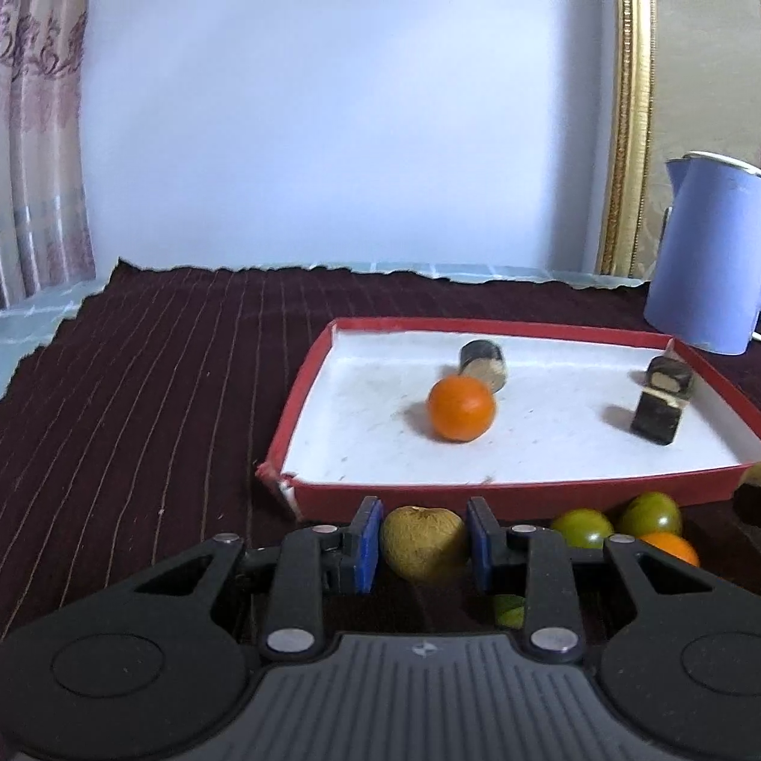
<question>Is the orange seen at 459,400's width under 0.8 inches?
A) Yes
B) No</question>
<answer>B) No</answer>
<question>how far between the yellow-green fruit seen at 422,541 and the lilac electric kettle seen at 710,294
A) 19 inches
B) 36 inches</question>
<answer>A) 19 inches</answer>
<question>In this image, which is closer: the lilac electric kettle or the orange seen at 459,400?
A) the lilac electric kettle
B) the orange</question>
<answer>B) the orange</answer>
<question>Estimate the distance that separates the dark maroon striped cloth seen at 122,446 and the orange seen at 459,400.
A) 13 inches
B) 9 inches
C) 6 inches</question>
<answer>B) 9 inches</answer>
